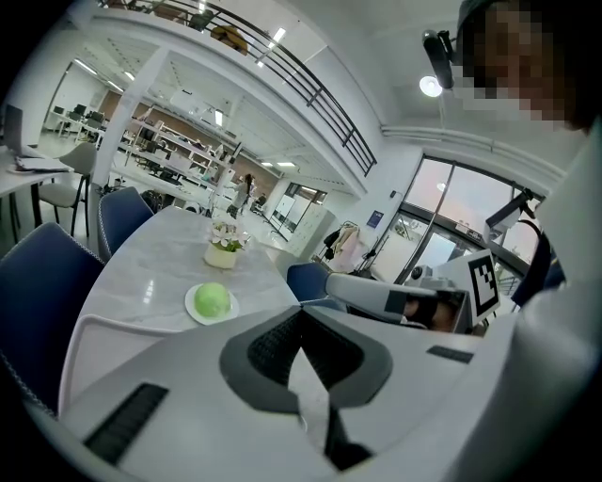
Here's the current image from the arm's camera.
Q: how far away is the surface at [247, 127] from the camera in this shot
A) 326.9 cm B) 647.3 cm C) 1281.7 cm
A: A
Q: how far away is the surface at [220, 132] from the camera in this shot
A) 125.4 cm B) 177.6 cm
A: B
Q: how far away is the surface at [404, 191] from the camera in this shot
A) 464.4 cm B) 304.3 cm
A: B
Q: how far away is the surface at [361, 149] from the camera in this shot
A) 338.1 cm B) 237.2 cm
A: A
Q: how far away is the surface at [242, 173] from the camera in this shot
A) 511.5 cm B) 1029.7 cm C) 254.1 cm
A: A
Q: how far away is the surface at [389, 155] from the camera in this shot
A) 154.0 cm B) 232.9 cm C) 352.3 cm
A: C
